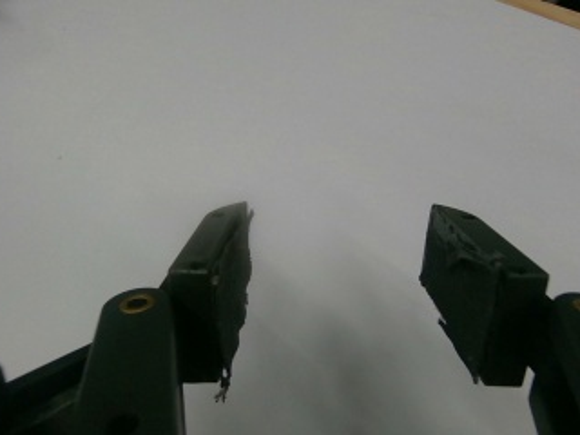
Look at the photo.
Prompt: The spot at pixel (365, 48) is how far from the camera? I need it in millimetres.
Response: 280 millimetres

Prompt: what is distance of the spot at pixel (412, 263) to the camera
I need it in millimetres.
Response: 171 millimetres

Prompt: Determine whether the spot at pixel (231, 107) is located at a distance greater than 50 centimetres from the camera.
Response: no

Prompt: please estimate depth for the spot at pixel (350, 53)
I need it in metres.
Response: 0.274 metres

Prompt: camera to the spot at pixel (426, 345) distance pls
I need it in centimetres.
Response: 14.8 centimetres

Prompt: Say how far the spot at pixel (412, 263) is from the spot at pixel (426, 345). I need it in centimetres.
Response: 3.6 centimetres

